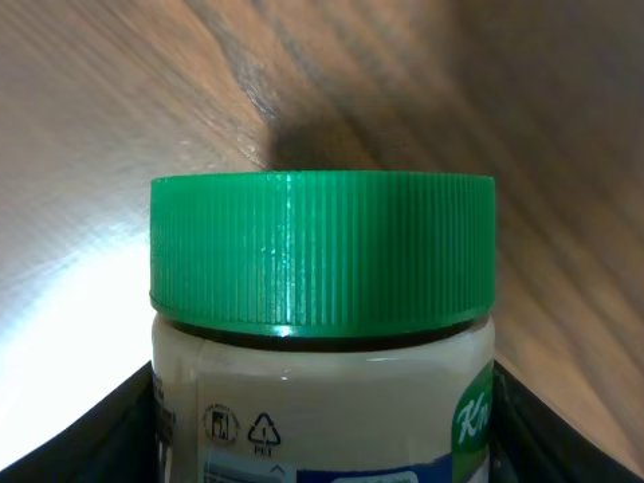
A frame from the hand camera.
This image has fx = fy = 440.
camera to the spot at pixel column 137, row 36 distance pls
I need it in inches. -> approximately 4.9 inches
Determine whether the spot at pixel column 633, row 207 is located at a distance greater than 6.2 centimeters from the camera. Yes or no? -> yes
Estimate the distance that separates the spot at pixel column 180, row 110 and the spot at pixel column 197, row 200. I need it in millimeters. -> approximately 75 millimeters
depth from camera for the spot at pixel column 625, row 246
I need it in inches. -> approximately 6.0 inches
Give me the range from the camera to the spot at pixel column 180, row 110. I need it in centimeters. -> approximately 13.0 centimeters
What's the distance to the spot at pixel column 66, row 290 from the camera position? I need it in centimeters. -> approximately 13.4 centimeters
